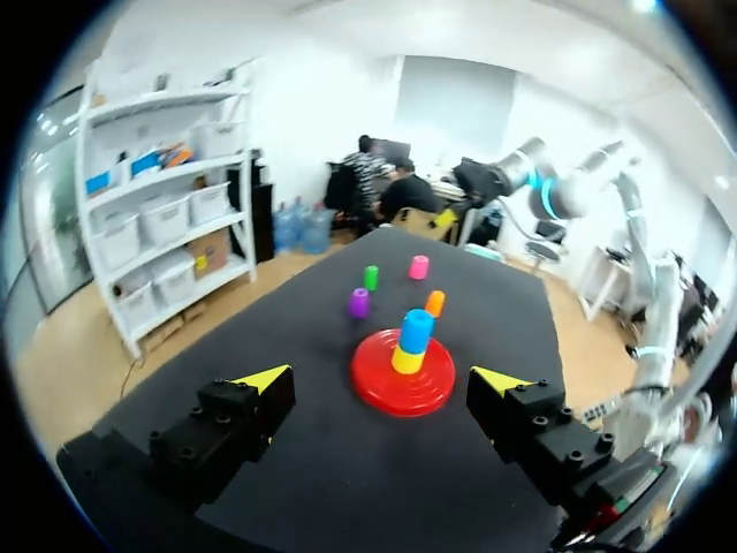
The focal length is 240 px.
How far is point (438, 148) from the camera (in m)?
2.740
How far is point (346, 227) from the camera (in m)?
2.416
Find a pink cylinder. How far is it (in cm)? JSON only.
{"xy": [420, 264], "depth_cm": 64.8}
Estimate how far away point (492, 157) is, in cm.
245.2
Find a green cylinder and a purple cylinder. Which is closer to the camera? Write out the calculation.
Green cylinder: pixel (372, 271), depth: about 56.4 cm
Purple cylinder: pixel (359, 304), depth: about 48.0 cm
Depths: 48.0 < 56.4
Closer: purple cylinder
